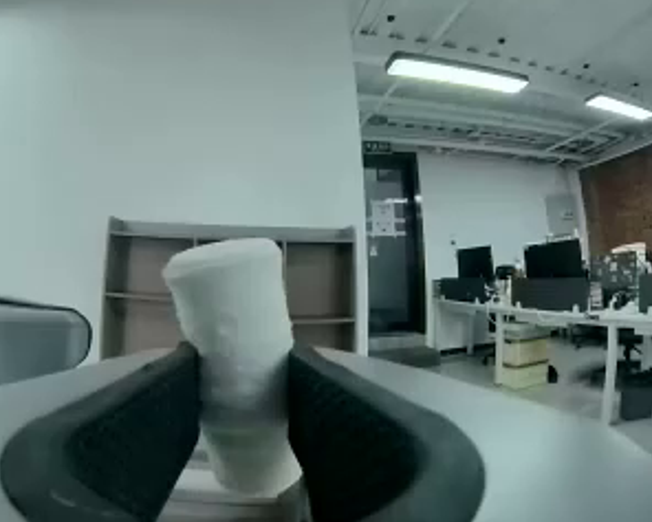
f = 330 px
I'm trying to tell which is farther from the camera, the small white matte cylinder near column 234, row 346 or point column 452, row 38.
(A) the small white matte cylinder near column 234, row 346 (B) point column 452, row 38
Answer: B
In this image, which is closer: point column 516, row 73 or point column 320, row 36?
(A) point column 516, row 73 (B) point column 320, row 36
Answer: B
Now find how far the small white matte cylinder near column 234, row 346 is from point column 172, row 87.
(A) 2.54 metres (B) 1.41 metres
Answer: B
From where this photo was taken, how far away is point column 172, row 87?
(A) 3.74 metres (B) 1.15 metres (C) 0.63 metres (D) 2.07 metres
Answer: B
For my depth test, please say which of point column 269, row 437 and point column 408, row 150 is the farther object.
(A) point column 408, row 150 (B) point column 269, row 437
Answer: A
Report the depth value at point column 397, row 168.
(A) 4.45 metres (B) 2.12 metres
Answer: A
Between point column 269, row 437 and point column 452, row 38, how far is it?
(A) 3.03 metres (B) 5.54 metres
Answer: A
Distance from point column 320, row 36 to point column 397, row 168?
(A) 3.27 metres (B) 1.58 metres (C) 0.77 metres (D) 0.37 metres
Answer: A
